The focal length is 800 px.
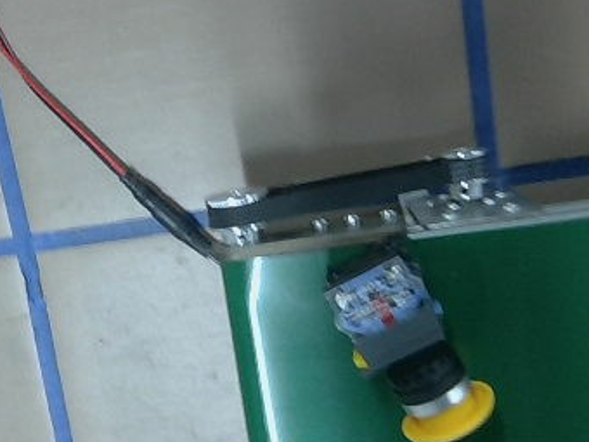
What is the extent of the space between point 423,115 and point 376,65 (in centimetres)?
3.3

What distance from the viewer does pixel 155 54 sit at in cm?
39.0

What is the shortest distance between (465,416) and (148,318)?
0.170 meters

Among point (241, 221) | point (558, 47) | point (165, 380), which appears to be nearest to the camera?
point (241, 221)

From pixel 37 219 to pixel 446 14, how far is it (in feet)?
0.745

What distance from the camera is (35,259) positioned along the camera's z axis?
1.352 feet

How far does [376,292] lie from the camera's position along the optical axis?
0.328 meters

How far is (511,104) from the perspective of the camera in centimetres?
39.5

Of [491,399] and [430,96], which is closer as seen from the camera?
[491,399]

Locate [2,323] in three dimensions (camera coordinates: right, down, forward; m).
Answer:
(-0.156, 0.055, 0.419)

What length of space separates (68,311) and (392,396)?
177 millimetres

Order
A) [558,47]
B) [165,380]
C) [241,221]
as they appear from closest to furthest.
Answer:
[241,221], [558,47], [165,380]

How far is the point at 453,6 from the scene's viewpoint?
0.385 meters

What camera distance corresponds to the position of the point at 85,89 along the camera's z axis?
394mm

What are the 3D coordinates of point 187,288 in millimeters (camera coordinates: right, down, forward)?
(-55, 35, 414)

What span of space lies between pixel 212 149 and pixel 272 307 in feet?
0.323

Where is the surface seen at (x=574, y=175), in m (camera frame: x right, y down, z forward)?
(0.134, -0.022, 0.401)

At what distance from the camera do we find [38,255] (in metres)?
0.412

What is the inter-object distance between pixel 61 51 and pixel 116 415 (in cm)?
19.5

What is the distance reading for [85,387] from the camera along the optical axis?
42.6cm

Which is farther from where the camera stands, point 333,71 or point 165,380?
point 165,380

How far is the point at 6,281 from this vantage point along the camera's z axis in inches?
16.32

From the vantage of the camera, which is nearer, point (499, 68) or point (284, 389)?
point (284, 389)
